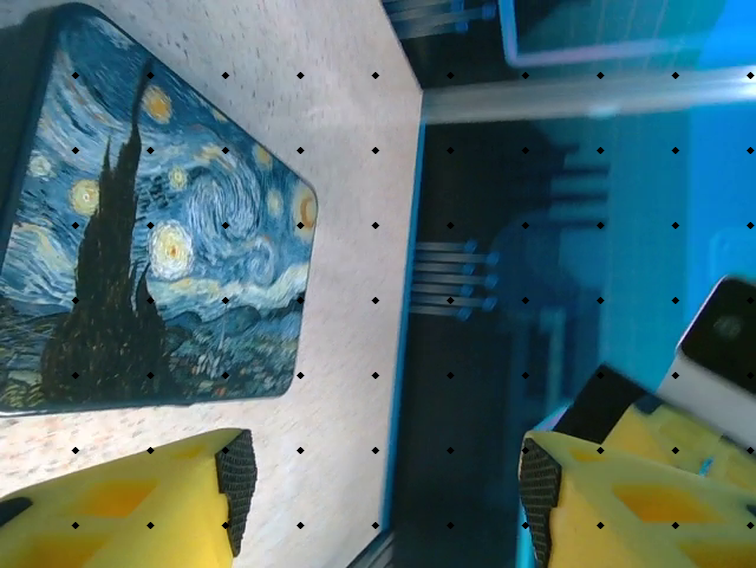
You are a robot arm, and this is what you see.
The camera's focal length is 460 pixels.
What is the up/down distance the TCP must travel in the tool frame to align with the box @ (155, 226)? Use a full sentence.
The TCP, moving up or down in the tool frame to center on the box @ (155, 226), needs to go 0.5 inches up.
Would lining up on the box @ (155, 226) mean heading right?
no
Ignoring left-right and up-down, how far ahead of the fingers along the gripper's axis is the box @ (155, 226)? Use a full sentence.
In the gripper's forward direction, the gap from the tips to the box @ (155, 226) measures 3.7 inches.
